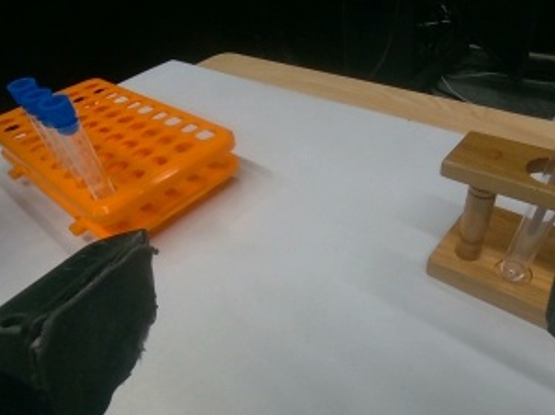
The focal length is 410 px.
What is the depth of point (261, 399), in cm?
20.6
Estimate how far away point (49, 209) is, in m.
0.354
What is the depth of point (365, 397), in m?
0.201
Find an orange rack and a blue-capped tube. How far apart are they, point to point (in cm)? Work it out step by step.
Orange rack: at (168, 160), depth ≈ 29.9 cm
Blue-capped tube: at (58, 108), depth ≈ 22.6 cm
Difference in the image plane ≈ 4.1 cm
Depth difference = 29.9 - 22.6 = 7.3 cm
Straight-line distance = √(difference in the image plane² + depth difference²) = √(4.1² + 7.3²) = 8.4 cm
